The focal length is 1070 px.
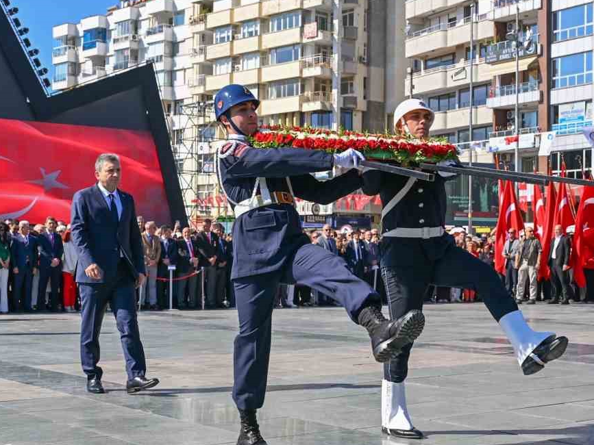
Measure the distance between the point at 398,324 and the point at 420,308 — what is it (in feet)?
3.23

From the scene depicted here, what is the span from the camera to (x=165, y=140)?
34.4 m

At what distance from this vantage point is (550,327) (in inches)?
719

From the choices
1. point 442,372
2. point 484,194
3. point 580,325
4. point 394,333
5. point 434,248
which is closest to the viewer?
point 394,333

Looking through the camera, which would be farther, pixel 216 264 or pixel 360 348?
pixel 216 264

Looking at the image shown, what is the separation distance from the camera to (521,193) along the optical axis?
51938 mm

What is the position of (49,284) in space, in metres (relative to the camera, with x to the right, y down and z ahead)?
(-5.66, 1.42, 24.56)

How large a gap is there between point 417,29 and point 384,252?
71.6 meters

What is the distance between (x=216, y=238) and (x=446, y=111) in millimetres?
48073

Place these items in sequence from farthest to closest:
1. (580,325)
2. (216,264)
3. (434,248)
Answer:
(216,264) → (580,325) → (434,248)

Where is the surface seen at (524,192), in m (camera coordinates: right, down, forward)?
(10.90, -1.46, 51.25)

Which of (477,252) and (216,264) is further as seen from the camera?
(477,252)

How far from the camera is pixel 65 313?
2340 cm

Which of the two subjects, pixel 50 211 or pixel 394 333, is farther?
pixel 50 211

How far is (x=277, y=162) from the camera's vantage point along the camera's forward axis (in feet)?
20.5

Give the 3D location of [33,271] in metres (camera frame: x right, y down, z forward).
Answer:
(-5.88, 1.09, 23.92)

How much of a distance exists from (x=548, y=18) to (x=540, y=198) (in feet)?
111

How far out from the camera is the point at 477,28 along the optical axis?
69.1m

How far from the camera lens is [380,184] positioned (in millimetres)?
7005

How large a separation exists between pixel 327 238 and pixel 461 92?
46085mm

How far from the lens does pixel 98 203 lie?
9871mm

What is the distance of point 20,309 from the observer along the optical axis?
23971 mm

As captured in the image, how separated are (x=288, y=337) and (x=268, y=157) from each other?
31.9ft
